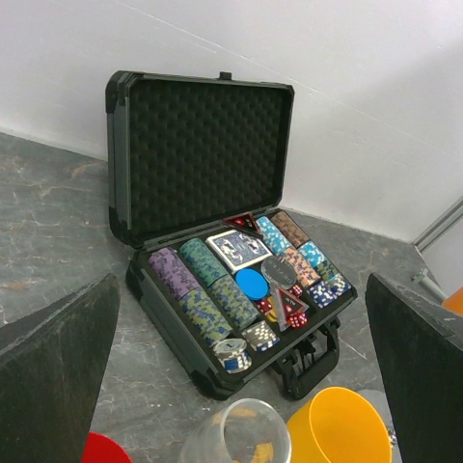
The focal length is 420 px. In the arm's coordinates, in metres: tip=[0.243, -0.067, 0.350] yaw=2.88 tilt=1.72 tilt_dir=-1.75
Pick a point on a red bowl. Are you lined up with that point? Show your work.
Red bowl: pixel (103, 444)
Spot straight below the gripper: below the picture
Offset right in the picture ~ -0.006 m
Offset up in the picture ~ 0.010 m
Picture right, in the arm's axes = (cos(yaw), sin(yaw)) = (cos(2.88), sin(2.88)) = (-0.966, 0.259)
Picture up, in the arm's axes = (-sin(yaw), cos(yaw)) = (-0.259, -0.966)
Move = offset right * picture right + offset up * picture up = -0.006 * (-0.966, 0.259) + 0.010 * (-0.259, -0.966) = (0.003, -0.011) m
Target = tip + move = (0.243, -0.067) + (0.003, -0.011) = (0.246, -0.078) m
Length of the move = sqrt(0.003**2 + (-0.011)**2) = 0.011 m
Lined up (within 0.02 m)? 0.011 < 0.02, so yes
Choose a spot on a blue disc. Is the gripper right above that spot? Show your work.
Blue disc: pixel (251, 282)
Spot straight below the gripper: below the picture
Offset right in the picture ~ 0.152 m
Offset up in the picture ~ 0.295 m
Picture right, in the arm's axes = (cos(yaw), sin(yaw)) = (cos(2.88), sin(2.88)) = (-0.966, 0.259)
Picture up, in the arm's axes = (-sin(yaw), cos(yaw)) = (-0.259, -0.966)
Move = offset right * picture right + offset up * picture up = 0.152 * (-0.966, 0.259) + 0.295 * (-0.259, -0.966) = (-0.223, -0.246) m
Target = tip + move = (0.243, -0.067) + (-0.223, -0.246) = (0.020, -0.313) m
Length of the move = sqrt((-0.223)**2 + (-0.246)**2) = 0.332 m
Lined up (within 0.02 m)? 0.332 >= 0.02, so no
